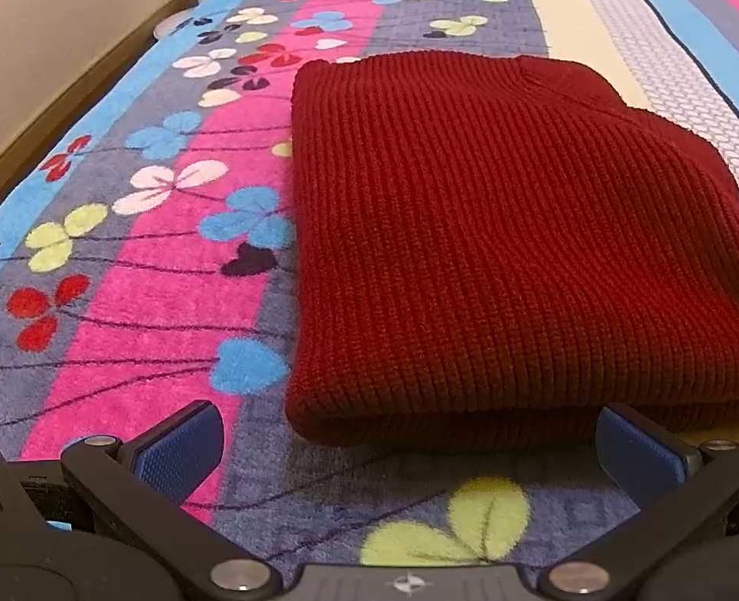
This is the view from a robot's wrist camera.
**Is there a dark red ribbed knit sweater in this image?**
yes

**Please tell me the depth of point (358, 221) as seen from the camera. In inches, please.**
9.9 in.

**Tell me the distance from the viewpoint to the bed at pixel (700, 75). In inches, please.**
21.5 in, roughly.

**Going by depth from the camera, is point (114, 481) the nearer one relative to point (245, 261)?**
yes

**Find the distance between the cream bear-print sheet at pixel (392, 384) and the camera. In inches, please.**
I can't find the cream bear-print sheet in this picture.

